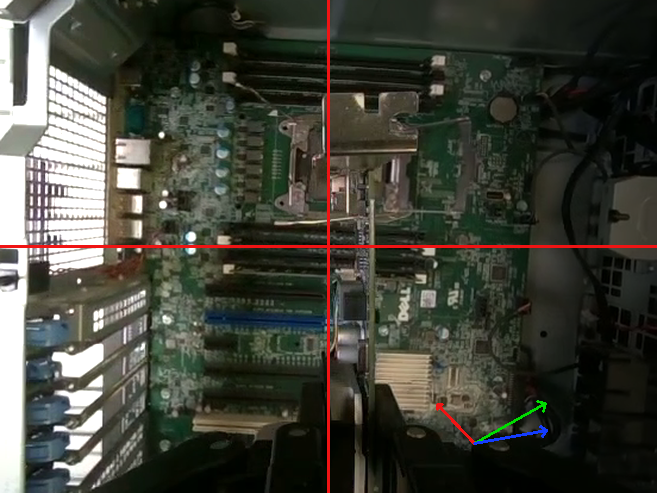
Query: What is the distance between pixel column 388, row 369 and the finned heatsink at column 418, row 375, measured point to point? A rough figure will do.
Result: 2 centimetres
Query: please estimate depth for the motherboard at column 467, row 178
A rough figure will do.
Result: 29 centimetres
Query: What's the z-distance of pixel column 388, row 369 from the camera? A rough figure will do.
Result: 36 centimetres
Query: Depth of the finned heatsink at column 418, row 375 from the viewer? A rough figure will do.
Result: 36 centimetres
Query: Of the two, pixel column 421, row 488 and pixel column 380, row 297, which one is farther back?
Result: pixel column 380, row 297
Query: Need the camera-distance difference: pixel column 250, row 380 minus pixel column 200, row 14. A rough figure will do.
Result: 5 centimetres
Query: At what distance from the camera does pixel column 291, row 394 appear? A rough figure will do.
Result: 36 centimetres
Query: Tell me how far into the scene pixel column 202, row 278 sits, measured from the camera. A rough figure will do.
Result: 35 centimetres
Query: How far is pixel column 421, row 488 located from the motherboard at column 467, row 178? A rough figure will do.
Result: 24 centimetres
